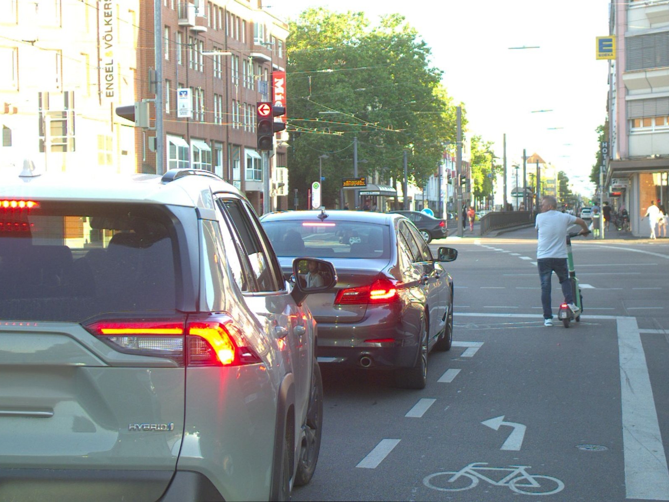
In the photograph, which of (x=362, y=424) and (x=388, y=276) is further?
(x=388, y=276)

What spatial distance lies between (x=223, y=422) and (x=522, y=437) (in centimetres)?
580

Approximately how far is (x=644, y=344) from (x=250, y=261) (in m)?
11.2

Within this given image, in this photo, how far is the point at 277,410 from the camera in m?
4.59

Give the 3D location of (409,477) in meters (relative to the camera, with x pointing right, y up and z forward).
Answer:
(0.44, -1.31, 8.35)

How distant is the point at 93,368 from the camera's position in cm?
426

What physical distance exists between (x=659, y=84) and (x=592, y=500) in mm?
62816

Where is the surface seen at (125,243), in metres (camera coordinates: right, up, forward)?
(-0.66, 0.02, 4.52)

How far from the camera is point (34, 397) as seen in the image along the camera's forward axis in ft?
14.0

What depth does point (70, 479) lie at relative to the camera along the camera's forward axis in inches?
167

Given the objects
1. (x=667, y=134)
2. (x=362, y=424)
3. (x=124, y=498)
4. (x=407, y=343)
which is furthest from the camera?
(x=667, y=134)

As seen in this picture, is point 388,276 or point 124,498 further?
point 388,276

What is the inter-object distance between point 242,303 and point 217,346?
0.41m

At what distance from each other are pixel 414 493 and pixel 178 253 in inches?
145

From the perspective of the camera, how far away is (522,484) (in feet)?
26.4

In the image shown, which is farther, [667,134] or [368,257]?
[667,134]

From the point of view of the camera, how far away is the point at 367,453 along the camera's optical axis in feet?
29.9

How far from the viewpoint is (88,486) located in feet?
13.9

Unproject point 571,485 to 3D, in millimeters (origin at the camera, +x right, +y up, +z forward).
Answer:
(1351, -1327, 8198)

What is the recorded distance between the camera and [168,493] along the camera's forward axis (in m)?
4.29

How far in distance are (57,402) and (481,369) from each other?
9.67 m

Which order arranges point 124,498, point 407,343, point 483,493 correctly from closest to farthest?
point 124,498, point 483,493, point 407,343

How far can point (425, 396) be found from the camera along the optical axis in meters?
11.8
